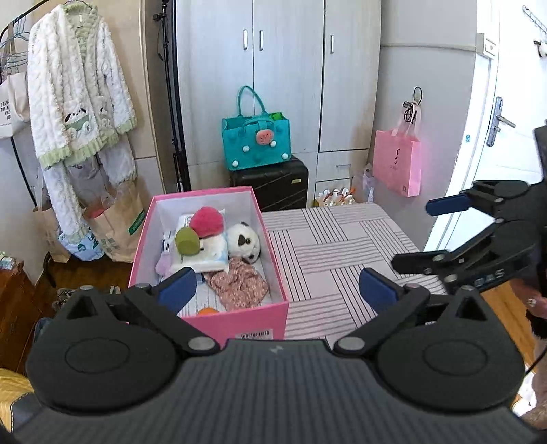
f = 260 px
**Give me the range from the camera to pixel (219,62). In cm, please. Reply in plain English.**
It's 97.9 centimeters away.

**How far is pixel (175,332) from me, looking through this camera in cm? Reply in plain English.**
Estimated at 6.4 centimeters.

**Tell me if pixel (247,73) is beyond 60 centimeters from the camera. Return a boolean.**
True

